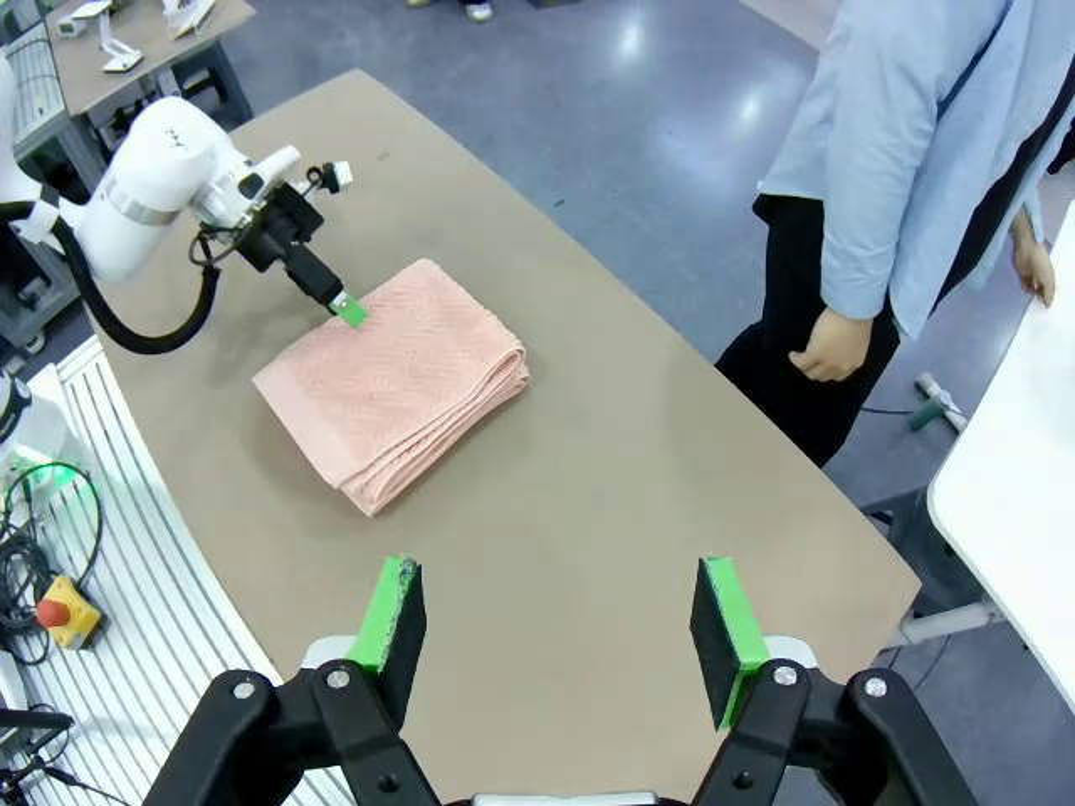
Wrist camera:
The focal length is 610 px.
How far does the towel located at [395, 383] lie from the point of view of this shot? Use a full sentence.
From the viewpoint of this photo, the towel located at [395, 383] is 24.5 inches away.
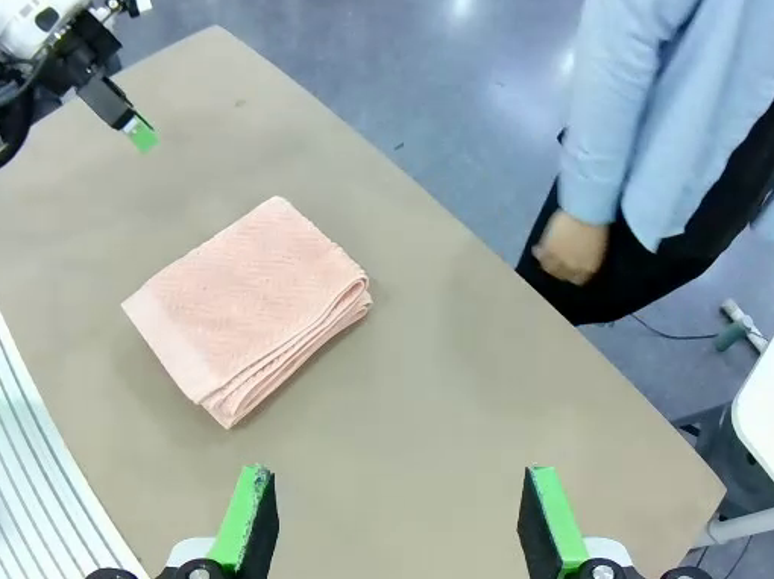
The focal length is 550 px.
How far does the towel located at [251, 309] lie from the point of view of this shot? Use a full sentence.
From the viewpoint of this photo, the towel located at [251, 309] is 24.6 inches away.
